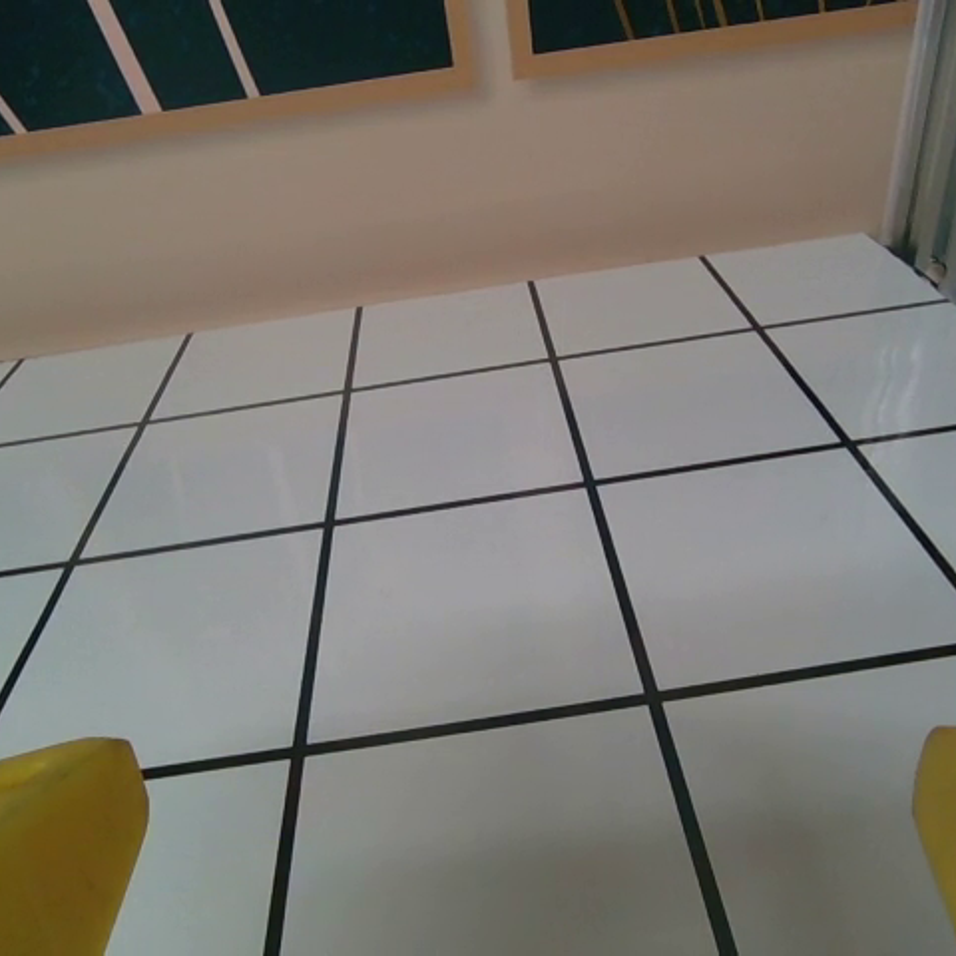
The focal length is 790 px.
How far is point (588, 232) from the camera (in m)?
0.470
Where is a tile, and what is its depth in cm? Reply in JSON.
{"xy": [514, 841], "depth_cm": 19.0}
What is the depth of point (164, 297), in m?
0.470
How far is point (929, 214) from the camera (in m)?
0.460
